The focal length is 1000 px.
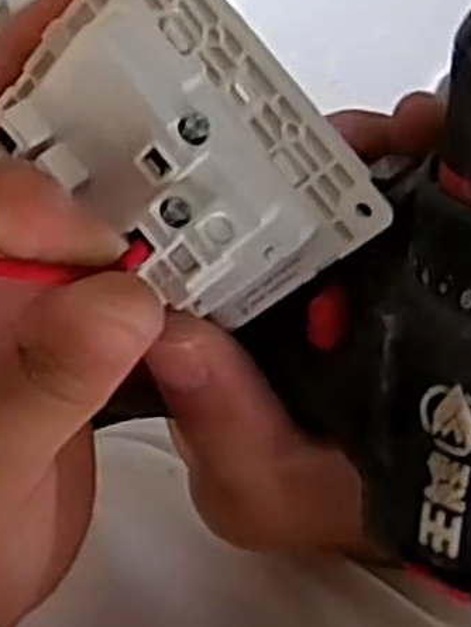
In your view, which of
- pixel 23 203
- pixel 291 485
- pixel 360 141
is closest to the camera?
pixel 23 203

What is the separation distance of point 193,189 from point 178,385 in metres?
0.054

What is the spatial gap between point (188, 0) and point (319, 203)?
0.167ft

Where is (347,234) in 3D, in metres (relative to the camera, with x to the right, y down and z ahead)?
(0.024, -0.017, 0.214)

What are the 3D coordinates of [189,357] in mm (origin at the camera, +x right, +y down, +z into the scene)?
(-11, 10, 240)

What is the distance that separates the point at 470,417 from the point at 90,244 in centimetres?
8.4

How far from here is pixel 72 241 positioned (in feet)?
0.640

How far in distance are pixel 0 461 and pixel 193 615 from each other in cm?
14.6

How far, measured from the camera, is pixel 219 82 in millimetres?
211

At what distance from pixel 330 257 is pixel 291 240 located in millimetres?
11

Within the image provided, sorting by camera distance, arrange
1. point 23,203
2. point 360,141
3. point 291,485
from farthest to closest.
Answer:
point 291,485 > point 360,141 > point 23,203

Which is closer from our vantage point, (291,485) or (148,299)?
(148,299)

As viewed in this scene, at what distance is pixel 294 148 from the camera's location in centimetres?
21.0

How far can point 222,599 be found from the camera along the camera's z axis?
0.340 meters

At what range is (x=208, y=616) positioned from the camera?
0.334 metres

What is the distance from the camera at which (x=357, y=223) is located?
21.2 centimetres

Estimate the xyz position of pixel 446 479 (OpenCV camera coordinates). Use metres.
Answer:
(0.044, 0.035, 0.217)

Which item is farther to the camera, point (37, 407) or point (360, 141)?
point (360, 141)

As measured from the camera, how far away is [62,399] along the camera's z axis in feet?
0.684

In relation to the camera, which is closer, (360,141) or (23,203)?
(23,203)

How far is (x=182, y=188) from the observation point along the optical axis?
211 mm

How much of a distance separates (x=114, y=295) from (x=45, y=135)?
0.154 ft

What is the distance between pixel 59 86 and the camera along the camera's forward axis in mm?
214
